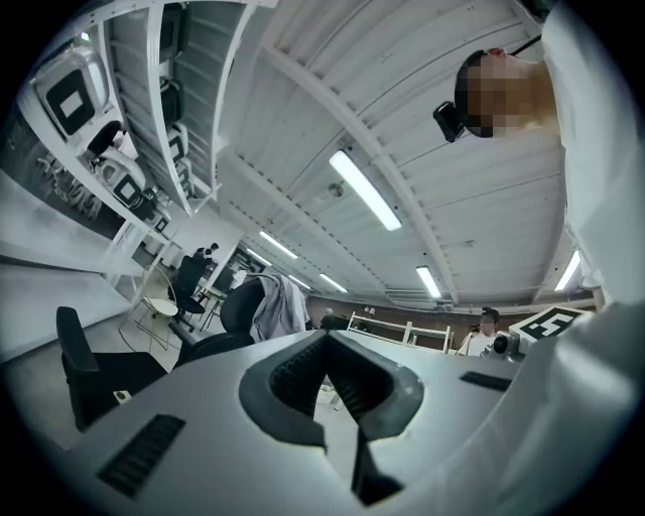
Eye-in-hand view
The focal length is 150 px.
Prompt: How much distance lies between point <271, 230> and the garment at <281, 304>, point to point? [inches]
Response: Around 176.5in, point to point.

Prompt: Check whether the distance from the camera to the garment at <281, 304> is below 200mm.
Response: no

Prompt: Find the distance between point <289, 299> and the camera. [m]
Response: Approximately 0.330m.

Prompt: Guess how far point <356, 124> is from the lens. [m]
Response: Maybe 1.222m.

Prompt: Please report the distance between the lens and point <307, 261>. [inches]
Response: Around 200.4in.

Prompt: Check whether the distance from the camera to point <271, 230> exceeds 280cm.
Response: yes

